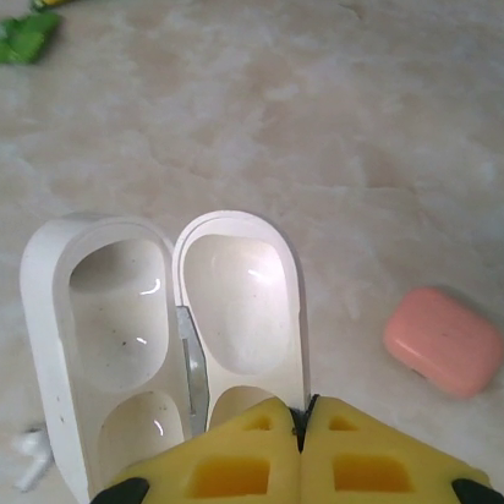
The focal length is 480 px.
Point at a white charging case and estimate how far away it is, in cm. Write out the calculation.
Position in the image: (159, 340)
Edge pixels: (35, 368), (304, 314)
Apparent span = √((304 − 35)² + (368 − 314)²) = 274 px
Real span ≈ 4.6 cm
Depth = focal length × real span ÷ apparent span = 480 × 4.6 ÷ 274 = 8.1 cm
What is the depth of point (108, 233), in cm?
7.7
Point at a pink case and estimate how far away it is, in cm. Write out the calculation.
Position in the image: (434, 334)
Edge pixels: (397, 309), (494, 374)
Apparent span = √((494 − 397)² + (374 − 309)²) = 117 px
Real span ≈ 5.8 cm
Depth = focal length × real span ÷ apparent span = 480 × 5.8 ÷ 117 = 23.8 cm
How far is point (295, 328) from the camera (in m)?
0.079
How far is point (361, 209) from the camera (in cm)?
31.2
